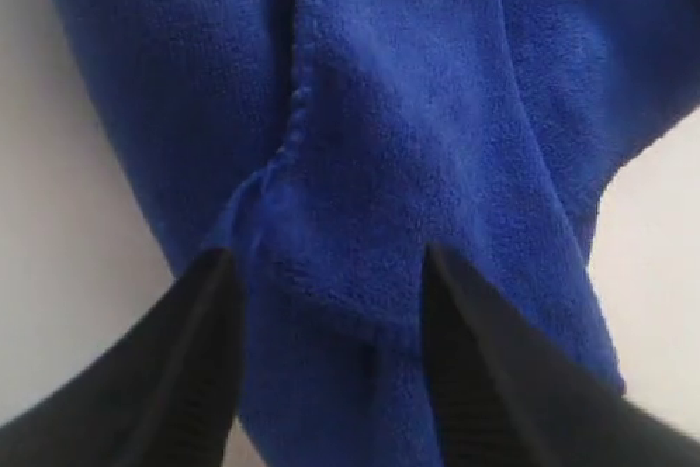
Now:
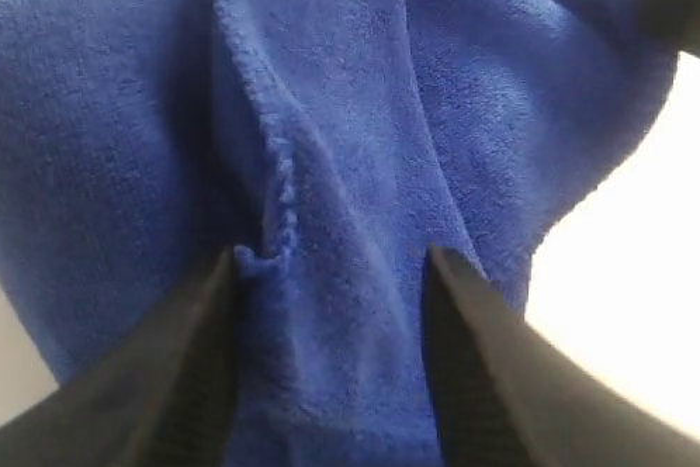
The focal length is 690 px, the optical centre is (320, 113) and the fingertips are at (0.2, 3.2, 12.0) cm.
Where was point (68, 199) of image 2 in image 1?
[198, 82]
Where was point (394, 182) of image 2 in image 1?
[478, 108]
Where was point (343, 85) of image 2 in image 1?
[434, 10]
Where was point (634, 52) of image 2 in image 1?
out of view
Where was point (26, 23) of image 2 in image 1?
out of view
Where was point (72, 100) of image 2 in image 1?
out of view
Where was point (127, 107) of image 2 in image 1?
[248, 6]
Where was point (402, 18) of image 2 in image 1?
out of view
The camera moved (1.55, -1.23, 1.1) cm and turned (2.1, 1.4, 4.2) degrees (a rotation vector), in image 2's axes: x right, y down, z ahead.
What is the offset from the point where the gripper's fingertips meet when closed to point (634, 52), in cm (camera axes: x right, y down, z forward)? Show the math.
In image 1: out of view, so can't triangulate
Estimated depth ≈ 19.3 cm
Right of the camera = (x - centre x) × depth / focal length = (634 - 320) × 19.3 / 690 = 8.8 cm
Down from the camera = (y - centre y) × depth / focal length = (52 - 113) × 19.3 / 690 = -1.7 cm
Offset = (right, down, depth) - fingertips = (8.8, -1.7, 19.3) - (0.2, 3.2, 12.0) = (8.6, -4.9, 7.3) cm
Would closing now pinch that exact spot? no
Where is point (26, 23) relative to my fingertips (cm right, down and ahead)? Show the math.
In image 1: out of view, so can't triangulate
Estimated depth ≈ 12.3 cm
Right of the camera = (x - centre x) × depth / focal length = (26 - 320) × 12.3 / 690 = -5.2 cm
Down from the camera = (y - centre y) × depth / focal length = (23 - 113) × 12.3 / 690 = -1.6 cm
Offset = (right, down, depth) - fingertips = (-5.2, -1.6, 12.3) - (0.2, 3.2, 12.0) = (-5.4, -4.8, 0.3) cm
Would closing now pinch that exact spot? no
